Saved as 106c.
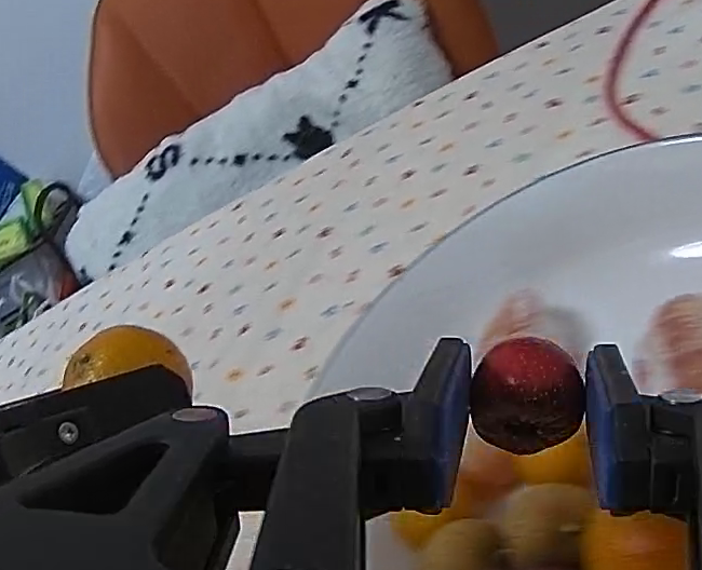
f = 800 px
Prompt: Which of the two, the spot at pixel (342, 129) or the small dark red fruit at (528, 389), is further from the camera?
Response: spot at pixel (342, 129)

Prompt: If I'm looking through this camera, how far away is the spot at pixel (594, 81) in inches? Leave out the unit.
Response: 15.8

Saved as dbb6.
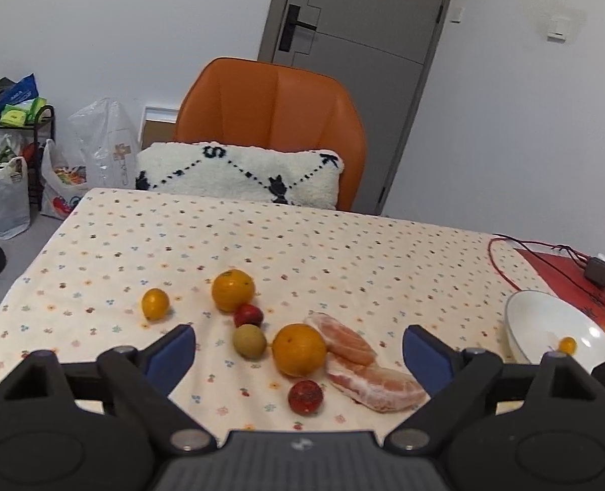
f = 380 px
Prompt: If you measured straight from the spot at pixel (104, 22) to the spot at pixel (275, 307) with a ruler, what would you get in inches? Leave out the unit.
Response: 69.4

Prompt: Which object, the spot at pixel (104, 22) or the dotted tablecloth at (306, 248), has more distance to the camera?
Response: spot at pixel (104, 22)

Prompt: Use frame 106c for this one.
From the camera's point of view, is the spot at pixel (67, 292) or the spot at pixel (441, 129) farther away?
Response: spot at pixel (67, 292)

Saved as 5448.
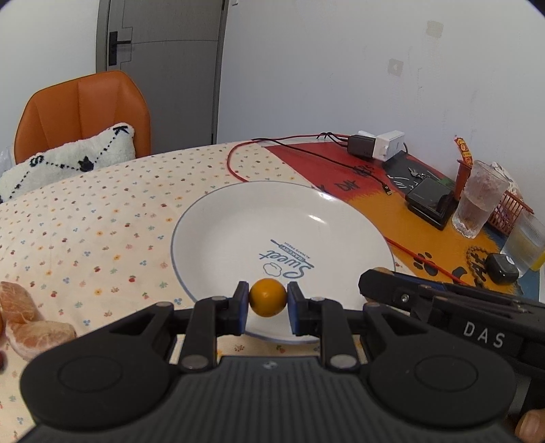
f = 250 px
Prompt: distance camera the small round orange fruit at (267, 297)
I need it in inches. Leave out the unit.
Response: 5.4

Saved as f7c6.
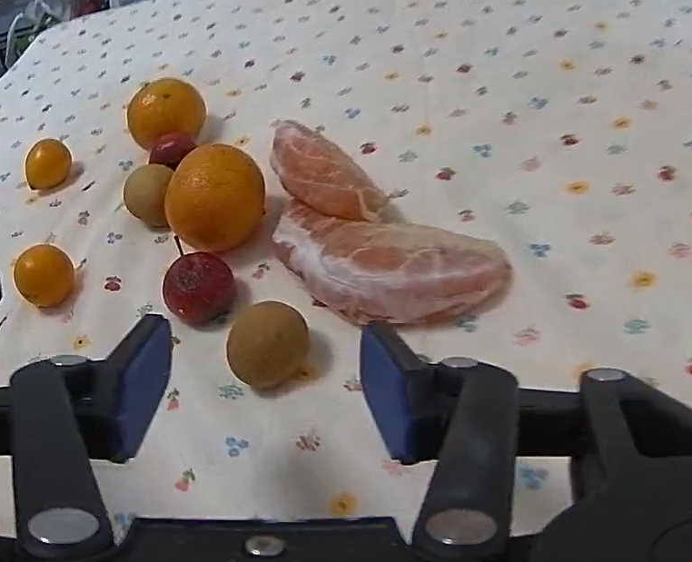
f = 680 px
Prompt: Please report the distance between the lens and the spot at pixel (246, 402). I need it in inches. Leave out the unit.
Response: 8.5

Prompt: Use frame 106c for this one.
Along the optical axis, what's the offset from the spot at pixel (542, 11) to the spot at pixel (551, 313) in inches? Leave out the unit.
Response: -60.4

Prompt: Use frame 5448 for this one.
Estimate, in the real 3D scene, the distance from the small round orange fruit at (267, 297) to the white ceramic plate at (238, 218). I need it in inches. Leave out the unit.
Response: 6.1

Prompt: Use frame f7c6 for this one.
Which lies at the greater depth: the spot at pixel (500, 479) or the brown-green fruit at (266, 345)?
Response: brown-green fruit at (266, 345)

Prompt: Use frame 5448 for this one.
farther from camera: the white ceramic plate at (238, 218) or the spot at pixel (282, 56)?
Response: spot at pixel (282, 56)

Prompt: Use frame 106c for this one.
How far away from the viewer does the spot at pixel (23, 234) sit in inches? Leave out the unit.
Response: 78.9

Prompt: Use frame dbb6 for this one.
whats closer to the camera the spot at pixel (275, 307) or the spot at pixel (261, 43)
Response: spot at pixel (275, 307)

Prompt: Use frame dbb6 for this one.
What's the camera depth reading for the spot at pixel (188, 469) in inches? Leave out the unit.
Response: 2.0

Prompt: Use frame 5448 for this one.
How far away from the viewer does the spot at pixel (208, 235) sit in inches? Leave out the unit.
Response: 9.8

